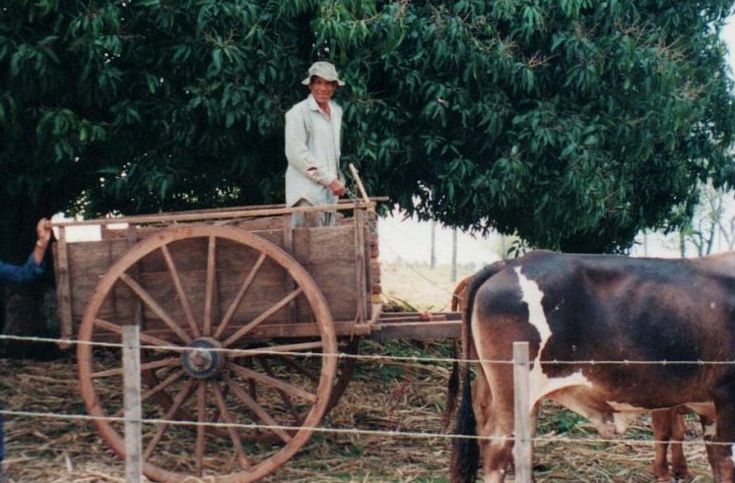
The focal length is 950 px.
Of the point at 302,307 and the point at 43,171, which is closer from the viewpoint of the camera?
the point at 302,307

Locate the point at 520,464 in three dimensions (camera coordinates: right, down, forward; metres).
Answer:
(0.61, 0.88, 3.75)

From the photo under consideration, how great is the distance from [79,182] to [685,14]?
19.1 ft

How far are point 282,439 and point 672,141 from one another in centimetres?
428

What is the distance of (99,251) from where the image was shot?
625cm

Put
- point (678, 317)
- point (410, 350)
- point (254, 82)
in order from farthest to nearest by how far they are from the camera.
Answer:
point (410, 350) → point (254, 82) → point (678, 317)

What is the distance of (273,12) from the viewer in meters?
7.11

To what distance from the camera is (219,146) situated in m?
7.62

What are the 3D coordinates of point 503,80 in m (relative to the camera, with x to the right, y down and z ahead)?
(1.10, -1.30, 7.75)

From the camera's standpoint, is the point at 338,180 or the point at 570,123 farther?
the point at 570,123

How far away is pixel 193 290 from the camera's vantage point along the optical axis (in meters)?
6.20

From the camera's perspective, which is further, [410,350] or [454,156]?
[410,350]

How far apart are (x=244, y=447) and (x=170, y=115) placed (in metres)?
2.58

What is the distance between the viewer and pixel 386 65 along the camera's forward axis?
7.52 meters

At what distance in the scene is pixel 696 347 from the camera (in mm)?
5729

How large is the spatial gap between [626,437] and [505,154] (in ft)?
8.90

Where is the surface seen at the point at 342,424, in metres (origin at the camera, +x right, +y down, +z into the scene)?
(-0.21, 1.55, 8.05)

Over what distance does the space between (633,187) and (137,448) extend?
5.94m

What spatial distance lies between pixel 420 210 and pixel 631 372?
3.51 m

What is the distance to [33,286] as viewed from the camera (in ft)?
31.4

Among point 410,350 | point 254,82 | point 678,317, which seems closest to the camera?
point 678,317

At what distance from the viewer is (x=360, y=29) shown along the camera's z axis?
6.84 meters

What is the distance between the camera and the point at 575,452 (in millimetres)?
7224
